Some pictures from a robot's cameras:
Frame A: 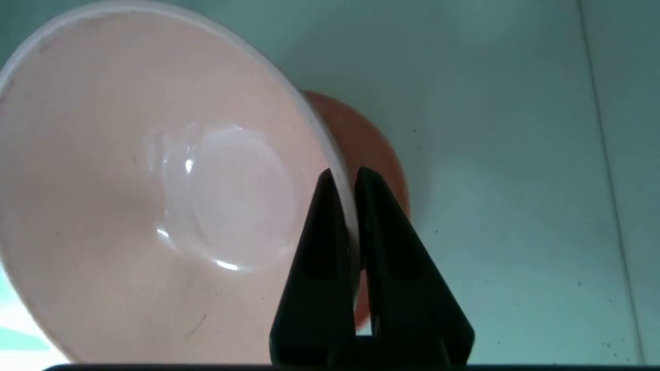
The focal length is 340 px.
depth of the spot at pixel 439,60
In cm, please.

19.0 centimetres

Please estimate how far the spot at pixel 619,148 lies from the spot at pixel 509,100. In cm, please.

5.2 centimetres

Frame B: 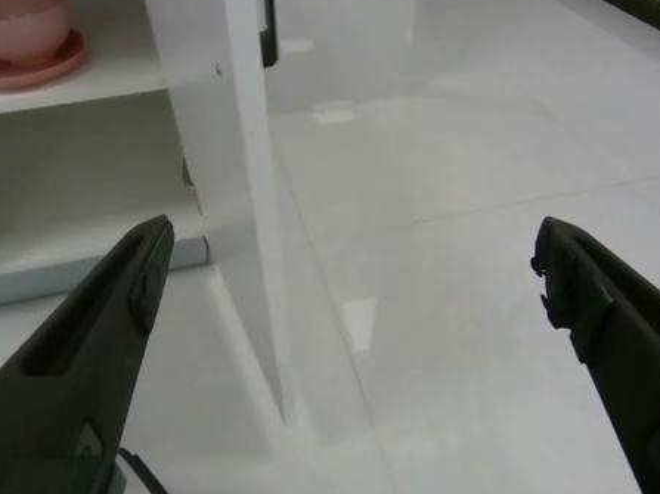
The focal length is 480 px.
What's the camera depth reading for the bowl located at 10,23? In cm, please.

60.7 centimetres

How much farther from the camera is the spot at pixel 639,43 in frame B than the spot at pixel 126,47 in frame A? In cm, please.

141.0 centimetres

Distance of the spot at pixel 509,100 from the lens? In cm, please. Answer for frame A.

17.2 centimetres

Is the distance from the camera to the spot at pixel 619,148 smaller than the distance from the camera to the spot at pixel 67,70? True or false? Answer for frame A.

false

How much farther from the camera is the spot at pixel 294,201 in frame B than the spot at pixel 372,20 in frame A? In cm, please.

82.7 centimetres

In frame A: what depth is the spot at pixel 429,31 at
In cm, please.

19.9 centimetres

